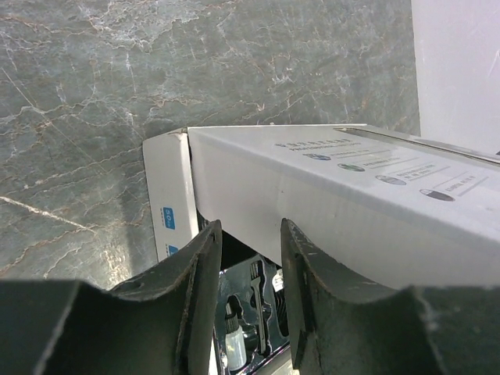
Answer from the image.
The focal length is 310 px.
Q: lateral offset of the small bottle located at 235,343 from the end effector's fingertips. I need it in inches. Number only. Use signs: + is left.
0.5

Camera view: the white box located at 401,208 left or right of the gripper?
right

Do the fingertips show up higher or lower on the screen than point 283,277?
higher

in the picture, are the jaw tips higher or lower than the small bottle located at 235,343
higher

